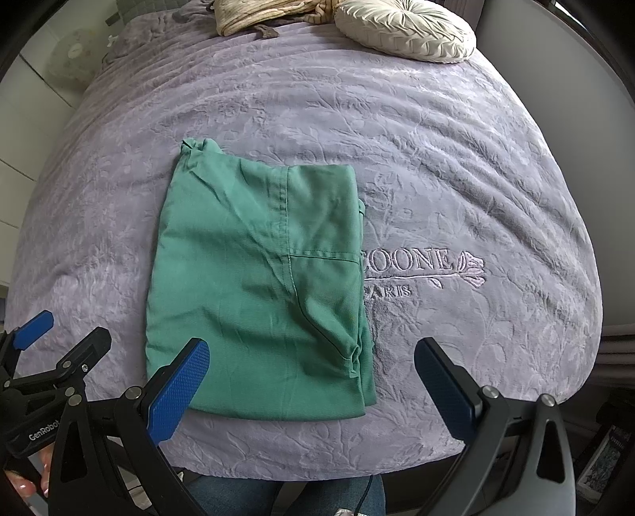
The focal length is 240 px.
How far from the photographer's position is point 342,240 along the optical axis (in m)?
0.25

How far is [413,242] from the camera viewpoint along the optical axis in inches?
11.36

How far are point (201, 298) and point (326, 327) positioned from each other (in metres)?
0.14

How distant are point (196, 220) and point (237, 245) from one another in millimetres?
69

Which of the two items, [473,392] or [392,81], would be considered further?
[392,81]

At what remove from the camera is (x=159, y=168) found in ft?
1.20

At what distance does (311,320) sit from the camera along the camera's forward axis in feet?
0.74

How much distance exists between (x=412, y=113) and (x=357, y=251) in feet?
0.95

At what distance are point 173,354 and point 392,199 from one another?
0.33 metres

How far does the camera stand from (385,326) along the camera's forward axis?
0.26 meters

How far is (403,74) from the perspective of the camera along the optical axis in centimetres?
35.6

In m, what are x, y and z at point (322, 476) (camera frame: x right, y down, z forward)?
(0.014, 0.259, 0.229)

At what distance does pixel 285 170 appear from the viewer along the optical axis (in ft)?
0.94

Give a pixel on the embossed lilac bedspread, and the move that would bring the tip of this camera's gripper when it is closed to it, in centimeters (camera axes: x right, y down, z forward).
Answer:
(456, 167), offset (21.8, -19.4, 17.4)

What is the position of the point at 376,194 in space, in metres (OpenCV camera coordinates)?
(0.086, -0.101, 0.307)

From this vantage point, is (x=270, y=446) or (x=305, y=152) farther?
(x=305, y=152)

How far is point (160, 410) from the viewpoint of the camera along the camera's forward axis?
67mm

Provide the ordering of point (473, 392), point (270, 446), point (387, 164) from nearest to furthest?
point (473, 392), point (270, 446), point (387, 164)
